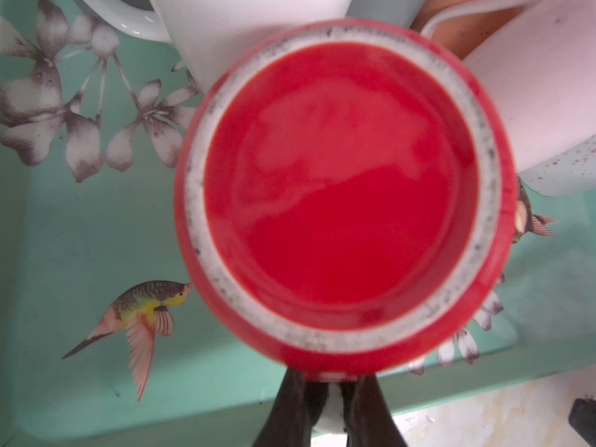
[INFO] foreground pick, point (552, 134) vs point (77, 136): point (552, 134)
[INFO] point (76, 108) → point (77, 136) length (centimeters): 1.6
[INFO] farther object (point (234, 116) | point (63, 406)): point (63, 406)
[INFO] depth reading for point (76, 108) (centimeters): 15.0
[INFO] measured distance point (469, 419) to point (234, 116) (centimeters): 22.2
[INFO] 3D dist point (63, 406) to point (552, 134) (centimeters): 26.9
[INFO] point (469, 419) distance from viewpoint (centimeters): 16.1
[INFO] point (541, 419) depth estimate (centimeters): 16.8
